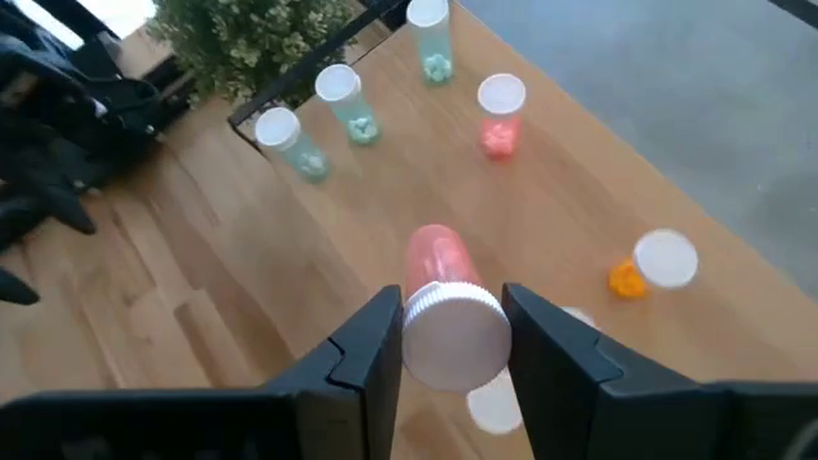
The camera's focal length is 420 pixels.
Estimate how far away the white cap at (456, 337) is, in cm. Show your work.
Actual size ≈ 2.5 cm
Edge pixels: (456, 283), (456, 390)
Size in pixels = 390 − 283 = 107 px
Depth = focal length × actual size / size in pixels = 420 × 2.5 / 107 = 9.8 cm
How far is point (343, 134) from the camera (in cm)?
30.9
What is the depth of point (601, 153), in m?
0.272
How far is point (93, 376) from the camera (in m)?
0.451
